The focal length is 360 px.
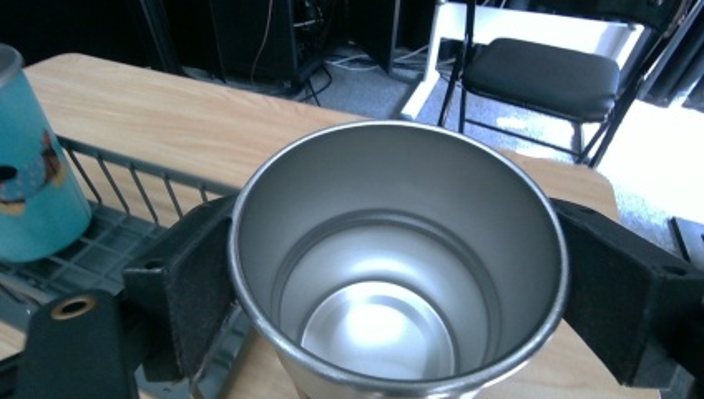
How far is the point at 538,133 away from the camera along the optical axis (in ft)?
5.10

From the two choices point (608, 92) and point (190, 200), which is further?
point (608, 92)

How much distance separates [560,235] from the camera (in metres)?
0.08

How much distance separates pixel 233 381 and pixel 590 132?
5.893 feet

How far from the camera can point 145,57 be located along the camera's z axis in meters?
1.49

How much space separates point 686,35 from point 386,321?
2.17 meters

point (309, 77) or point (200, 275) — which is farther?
point (309, 77)

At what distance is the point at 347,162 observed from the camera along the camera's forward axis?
0.11 metres

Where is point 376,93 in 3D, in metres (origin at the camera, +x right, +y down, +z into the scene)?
(0.123, -0.525, 1.805)

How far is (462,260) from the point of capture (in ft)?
0.38

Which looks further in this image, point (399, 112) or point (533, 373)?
point (399, 112)

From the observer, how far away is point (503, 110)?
169.5cm

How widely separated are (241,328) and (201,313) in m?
0.17

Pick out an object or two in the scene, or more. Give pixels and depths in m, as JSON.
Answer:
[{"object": "steel cup", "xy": [399, 275], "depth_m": 0.132}]

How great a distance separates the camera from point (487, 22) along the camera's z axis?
5.255ft

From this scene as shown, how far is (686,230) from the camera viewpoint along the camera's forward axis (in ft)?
3.78

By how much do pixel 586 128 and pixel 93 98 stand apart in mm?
1783

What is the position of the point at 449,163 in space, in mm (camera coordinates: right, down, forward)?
(29, -10, 106)
